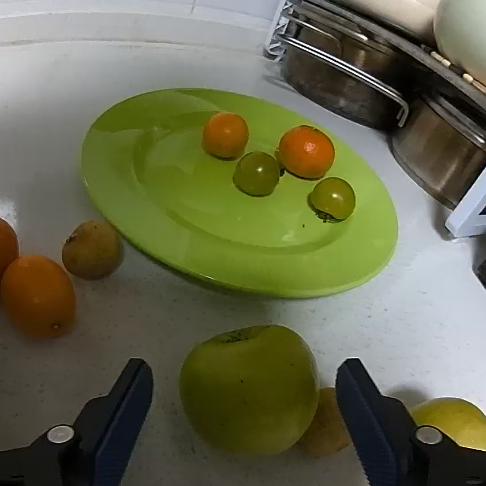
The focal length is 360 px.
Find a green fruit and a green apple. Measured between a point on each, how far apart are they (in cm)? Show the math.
Green fruit: pixel (256, 174), depth ~ 21.6 cm
Green apple: pixel (250, 390), depth ~ 10.3 cm
Difference across the image ~ 9.5 cm
Depth difference = 21.6 - 10.3 = 11.3 cm
Straight-line distance = sqrt(difference across the image**2 + depth difference**2) = sqrt(9.5**2 + 11.3**2) = 14.8 cm
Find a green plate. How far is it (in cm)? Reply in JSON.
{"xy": [173, 200], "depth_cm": 20.5}
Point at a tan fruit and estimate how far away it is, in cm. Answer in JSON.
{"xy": [93, 252], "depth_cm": 14.6}
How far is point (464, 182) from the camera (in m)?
0.306
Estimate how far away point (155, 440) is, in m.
0.123
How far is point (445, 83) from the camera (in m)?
0.332
